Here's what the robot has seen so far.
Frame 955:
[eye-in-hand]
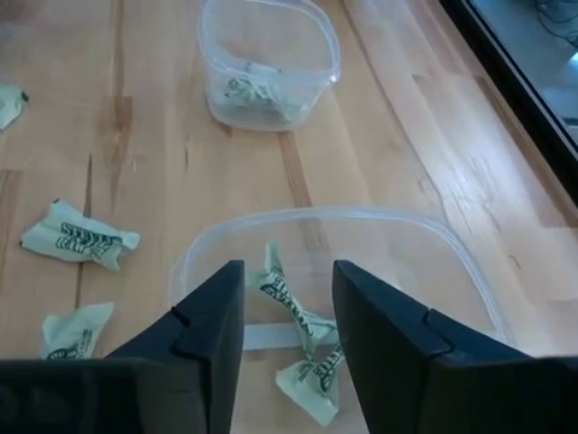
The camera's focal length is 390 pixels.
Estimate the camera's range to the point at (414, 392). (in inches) About 2.7in.
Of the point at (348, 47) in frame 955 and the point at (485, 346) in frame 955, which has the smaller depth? The point at (485, 346) in frame 955.
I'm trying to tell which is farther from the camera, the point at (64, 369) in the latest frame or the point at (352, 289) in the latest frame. The point at (352, 289) in the latest frame.
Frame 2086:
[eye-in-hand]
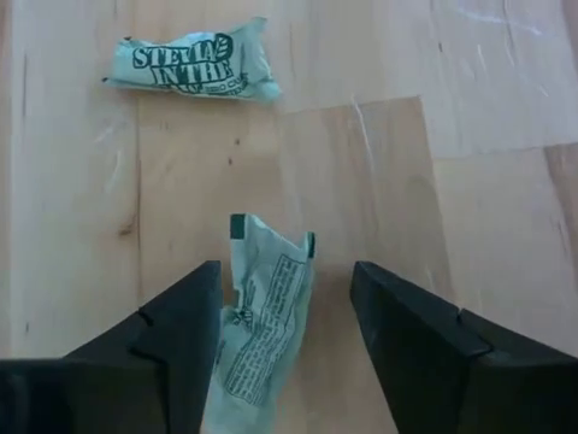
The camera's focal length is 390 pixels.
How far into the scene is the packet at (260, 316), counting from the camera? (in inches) About 3.7in.
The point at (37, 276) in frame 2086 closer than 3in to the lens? Nope.
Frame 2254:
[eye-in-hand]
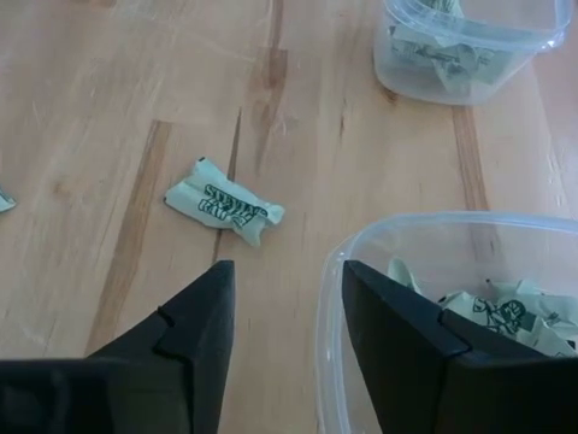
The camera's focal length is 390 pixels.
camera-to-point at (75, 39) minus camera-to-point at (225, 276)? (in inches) About 4.8in.
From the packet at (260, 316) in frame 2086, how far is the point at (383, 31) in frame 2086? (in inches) About 3.6in.
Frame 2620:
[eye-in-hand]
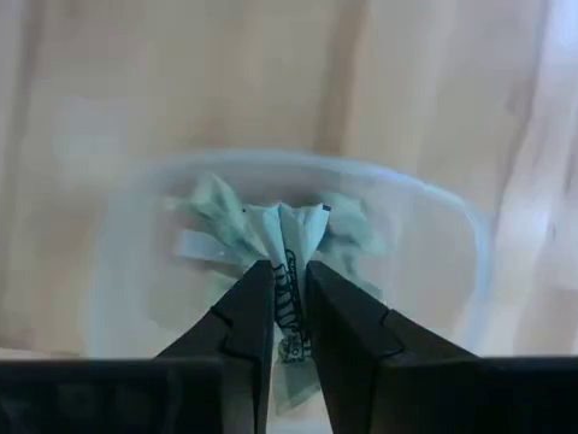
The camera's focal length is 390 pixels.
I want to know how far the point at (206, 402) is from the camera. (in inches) About 1.4in.
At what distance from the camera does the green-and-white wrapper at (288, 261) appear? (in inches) About 4.2in.
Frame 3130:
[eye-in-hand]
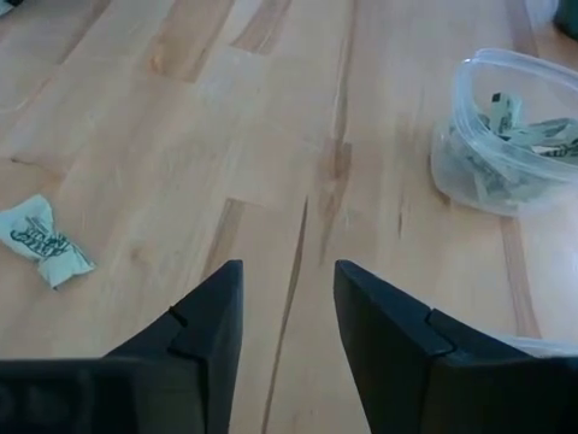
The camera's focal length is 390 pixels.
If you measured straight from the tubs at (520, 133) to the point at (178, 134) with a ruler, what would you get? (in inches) About 7.7in.
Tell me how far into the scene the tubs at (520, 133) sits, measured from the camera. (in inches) About 8.9in.
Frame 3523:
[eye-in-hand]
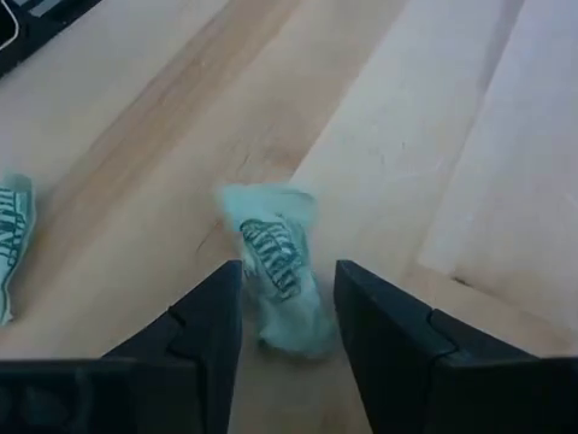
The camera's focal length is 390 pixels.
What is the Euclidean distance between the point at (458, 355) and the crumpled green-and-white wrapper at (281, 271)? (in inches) About 2.1in.
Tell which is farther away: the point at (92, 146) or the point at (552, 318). The point at (92, 146).
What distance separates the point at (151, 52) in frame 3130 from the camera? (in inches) About 10.5in.
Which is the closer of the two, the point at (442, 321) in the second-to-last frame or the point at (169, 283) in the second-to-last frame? The point at (442, 321) in the second-to-last frame.
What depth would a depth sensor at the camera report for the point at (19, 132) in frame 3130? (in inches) About 8.4in.
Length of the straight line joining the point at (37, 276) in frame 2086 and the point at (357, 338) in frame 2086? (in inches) About 3.9in.
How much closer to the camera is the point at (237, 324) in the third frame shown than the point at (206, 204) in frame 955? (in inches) 2.5in.
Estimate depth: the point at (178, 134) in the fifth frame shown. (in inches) About 9.2in.
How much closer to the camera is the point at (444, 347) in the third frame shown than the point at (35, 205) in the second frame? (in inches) 2.2in.
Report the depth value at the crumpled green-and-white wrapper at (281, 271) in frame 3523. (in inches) About 4.2in.
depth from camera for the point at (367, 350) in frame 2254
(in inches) About 3.7in.
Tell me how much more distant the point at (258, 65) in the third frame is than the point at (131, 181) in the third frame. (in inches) About 1.7in.
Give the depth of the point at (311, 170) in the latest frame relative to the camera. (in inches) About 5.2in.
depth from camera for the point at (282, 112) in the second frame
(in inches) About 4.7in.
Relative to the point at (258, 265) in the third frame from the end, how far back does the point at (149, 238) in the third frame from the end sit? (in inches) About 2.3in.
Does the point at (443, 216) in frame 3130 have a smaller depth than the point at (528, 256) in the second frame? Nope.
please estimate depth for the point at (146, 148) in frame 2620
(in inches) About 6.2in.
